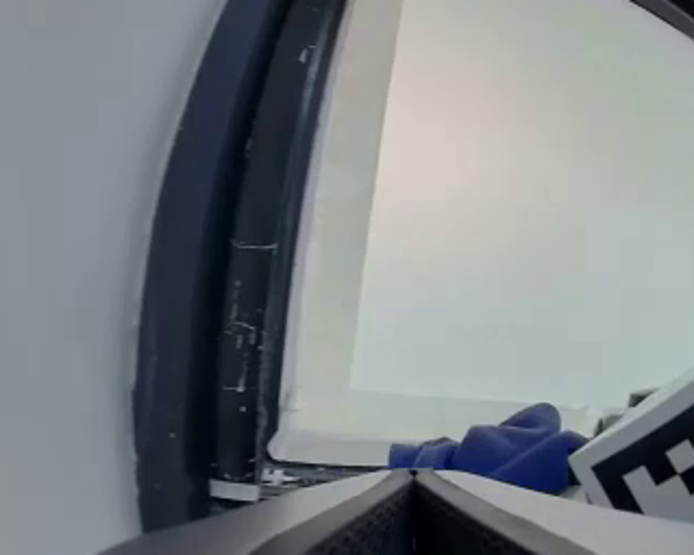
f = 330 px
In the depth comparison of the cloth located at 497,447 and pixel 149,344, the closer one is the cloth located at 497,447.
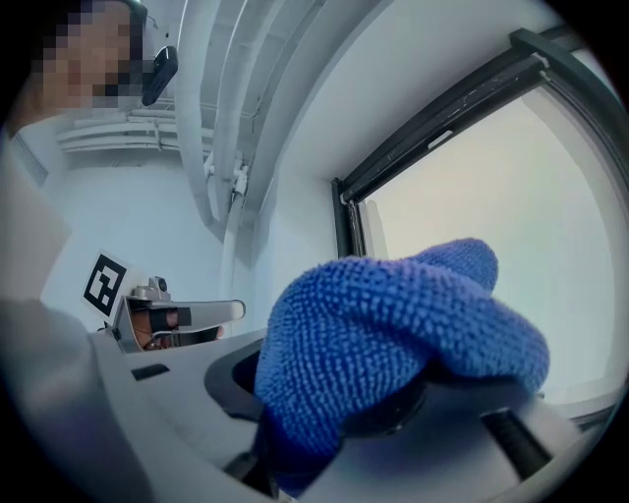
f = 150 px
In the depth comparison of pixel 214,255 and pixel 222,298, the closer one is pixel 222,298.
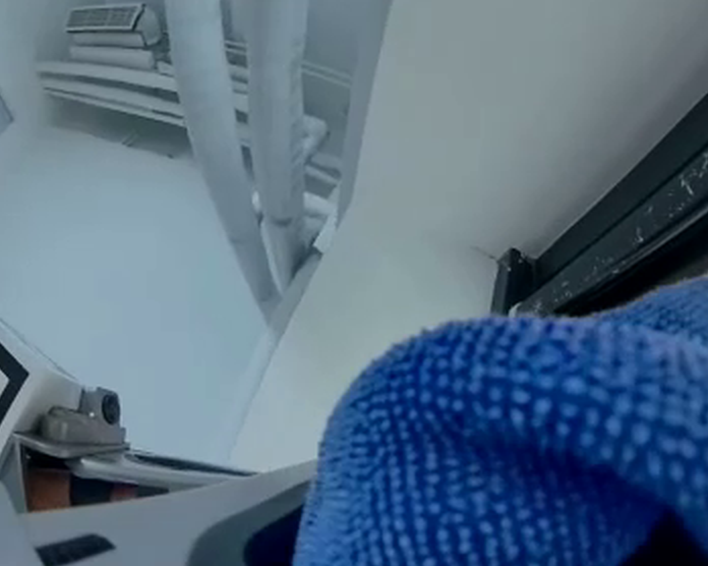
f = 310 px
In the depth comparison of pixel 167,304 and pixel 538,33, the closer one is pixel 538,33.
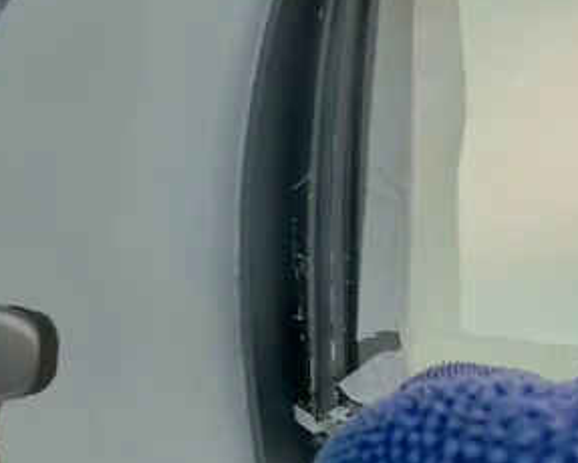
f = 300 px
In the depth comparison of pixel 301,101 and the dark frame channel located at 323,172, the closer one is the dark frame channel located at 323,172.
